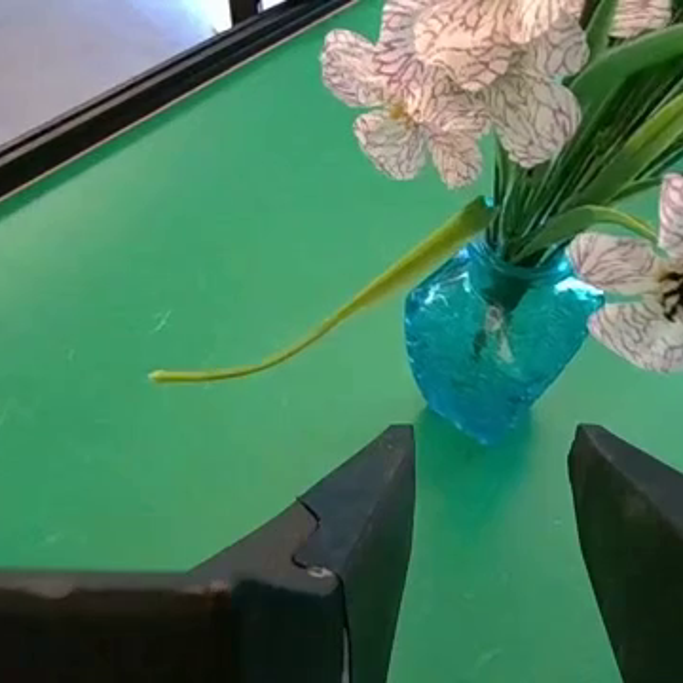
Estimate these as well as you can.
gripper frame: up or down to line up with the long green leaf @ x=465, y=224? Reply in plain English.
In the gripper's frame, the vertical direction toward the long green leaf @ x=465, y=224 is up.

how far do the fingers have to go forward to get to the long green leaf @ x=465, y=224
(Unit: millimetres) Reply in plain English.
Along the tool axis, the long green leaf @ x=465, y=224 sits beyond the tool tip by 59 mm.

